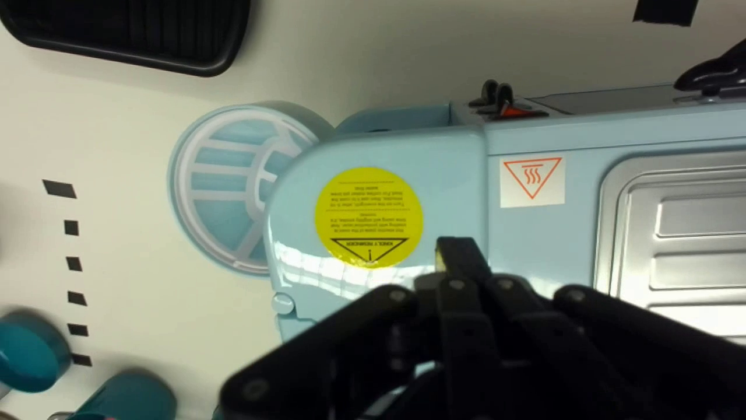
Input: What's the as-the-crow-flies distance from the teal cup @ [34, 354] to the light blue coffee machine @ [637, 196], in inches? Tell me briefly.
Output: It's about 28.4 inches.
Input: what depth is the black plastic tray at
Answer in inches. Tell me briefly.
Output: It's about 17.1 inches away.
